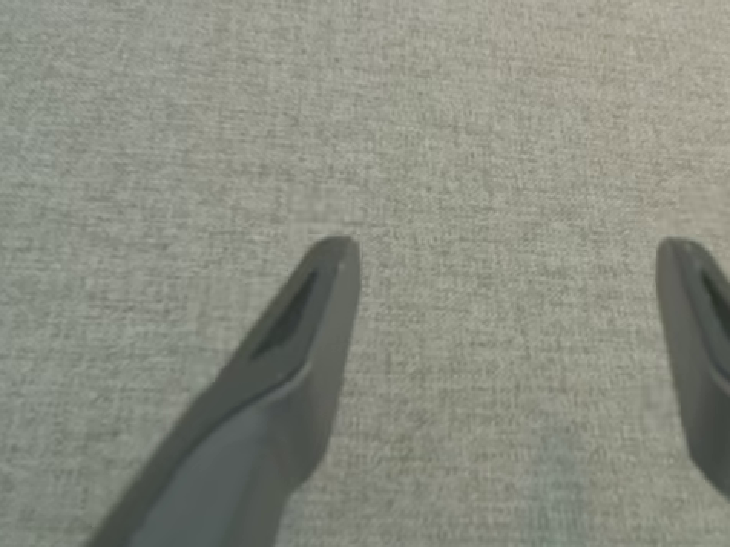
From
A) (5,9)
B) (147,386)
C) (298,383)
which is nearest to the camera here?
(298,383)

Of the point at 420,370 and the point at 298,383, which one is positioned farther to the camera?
the point at 420,370

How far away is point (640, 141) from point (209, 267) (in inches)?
3.87

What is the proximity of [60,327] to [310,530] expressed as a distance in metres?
0.05

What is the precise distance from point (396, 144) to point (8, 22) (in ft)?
0.29

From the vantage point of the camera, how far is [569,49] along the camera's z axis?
0.18 meters

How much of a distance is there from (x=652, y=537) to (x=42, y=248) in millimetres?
117

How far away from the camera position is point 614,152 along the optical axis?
0.16 m

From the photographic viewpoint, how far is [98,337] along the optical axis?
5.29 inches

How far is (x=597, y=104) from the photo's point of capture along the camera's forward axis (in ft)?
0.56

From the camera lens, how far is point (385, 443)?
0.418ft

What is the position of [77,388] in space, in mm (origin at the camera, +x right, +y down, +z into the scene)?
(-45, 18, 130)

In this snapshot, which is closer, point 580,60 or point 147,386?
point 147,386

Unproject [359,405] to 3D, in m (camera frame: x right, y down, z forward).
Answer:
(0.000, 0.023, 0.130)

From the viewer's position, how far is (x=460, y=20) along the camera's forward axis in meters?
0.18

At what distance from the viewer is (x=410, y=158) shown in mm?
158

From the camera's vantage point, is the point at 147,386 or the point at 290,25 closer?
the point at 147,386

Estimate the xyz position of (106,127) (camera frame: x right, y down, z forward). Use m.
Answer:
(-0.050, -0.029, 0.158)

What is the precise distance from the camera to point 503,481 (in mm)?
125

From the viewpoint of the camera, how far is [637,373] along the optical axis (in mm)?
136

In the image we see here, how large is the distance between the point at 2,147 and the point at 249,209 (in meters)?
0.05

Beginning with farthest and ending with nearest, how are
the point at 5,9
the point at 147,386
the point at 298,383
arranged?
the point at 5,9 > the point at 147,386 > the point at 298,383

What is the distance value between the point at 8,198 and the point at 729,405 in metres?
0.13
